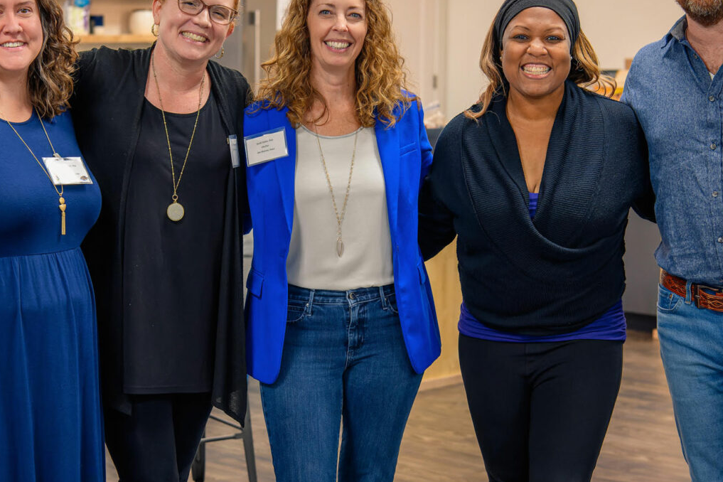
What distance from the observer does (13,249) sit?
2258 millimetres

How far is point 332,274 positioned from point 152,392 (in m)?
0.46

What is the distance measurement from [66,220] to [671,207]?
1.24 meters

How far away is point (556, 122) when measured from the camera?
7.74 ft

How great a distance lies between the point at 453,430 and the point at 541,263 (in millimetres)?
2483

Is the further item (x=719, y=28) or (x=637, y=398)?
(x=637, y=398)

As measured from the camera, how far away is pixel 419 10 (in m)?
10.7

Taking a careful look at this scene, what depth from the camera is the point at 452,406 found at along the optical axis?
501cm

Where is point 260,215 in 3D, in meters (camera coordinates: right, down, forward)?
(-0.21, -0.05, 2.36)

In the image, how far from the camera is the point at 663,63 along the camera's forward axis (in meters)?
2.38

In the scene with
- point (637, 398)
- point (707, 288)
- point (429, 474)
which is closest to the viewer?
point (707, 288)

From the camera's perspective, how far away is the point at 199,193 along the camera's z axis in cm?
238

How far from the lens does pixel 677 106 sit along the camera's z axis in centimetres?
230

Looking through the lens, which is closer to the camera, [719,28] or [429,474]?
[719,28]

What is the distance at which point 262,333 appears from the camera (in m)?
2.36

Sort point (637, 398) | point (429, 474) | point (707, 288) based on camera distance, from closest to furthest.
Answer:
point (707, 288) < point (429, 474) < point (637, 398)

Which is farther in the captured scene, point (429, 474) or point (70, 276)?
point (429, 474)

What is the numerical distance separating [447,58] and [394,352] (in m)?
8.87

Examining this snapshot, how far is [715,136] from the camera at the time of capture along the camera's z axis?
225cm

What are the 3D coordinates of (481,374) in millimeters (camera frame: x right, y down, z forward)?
(254, 281, 2369)

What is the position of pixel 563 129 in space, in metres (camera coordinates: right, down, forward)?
(0.42, -0.23, 2.35)

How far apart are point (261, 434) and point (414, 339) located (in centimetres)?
235

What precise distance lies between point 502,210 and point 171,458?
90 cm
